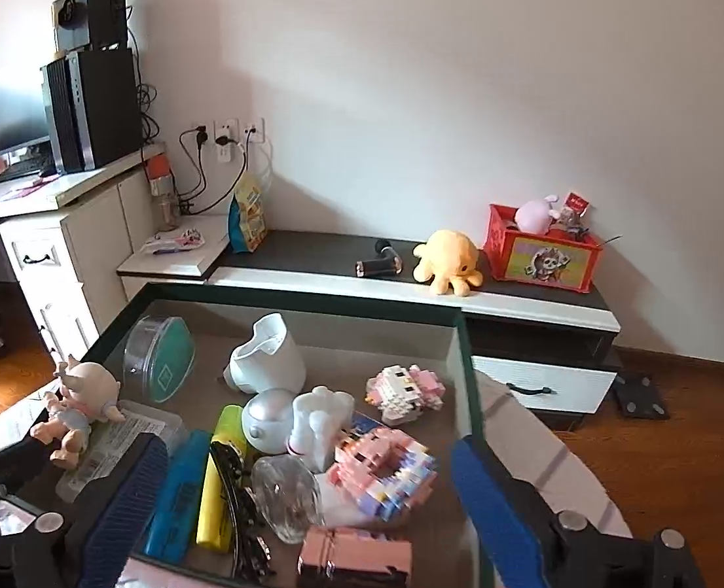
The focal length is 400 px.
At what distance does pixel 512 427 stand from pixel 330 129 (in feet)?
3.494

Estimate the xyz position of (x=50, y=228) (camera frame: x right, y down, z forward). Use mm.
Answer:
(-755, -185, 768)

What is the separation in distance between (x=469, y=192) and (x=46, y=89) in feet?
4.217

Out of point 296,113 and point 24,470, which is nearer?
point 24,470

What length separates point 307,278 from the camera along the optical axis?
105.4 cm

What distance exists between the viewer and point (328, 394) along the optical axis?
0.236 m

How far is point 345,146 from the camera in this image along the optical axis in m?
1.165

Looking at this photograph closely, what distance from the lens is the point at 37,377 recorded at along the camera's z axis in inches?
45.08

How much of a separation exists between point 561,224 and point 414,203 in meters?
0.465

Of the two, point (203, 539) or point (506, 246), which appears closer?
point (203, 539)

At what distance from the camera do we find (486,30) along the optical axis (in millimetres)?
944

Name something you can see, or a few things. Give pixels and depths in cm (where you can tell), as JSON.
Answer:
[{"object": "low cabinet", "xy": [315, 252], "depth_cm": 118.2}, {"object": "red crate", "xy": [544, 252], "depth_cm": 105.5}, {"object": "glass bottle", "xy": [286, 494]}, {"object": "pink case", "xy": [355, 559], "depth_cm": 15.3}]

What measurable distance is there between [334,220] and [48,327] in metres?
0.982

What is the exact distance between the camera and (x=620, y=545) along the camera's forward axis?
0.198ft

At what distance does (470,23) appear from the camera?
0.939 metres

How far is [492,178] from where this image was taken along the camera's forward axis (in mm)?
1169

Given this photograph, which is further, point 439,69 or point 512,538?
point 439,69

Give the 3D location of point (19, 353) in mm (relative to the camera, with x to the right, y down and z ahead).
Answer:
(-1429, 218, 1236)
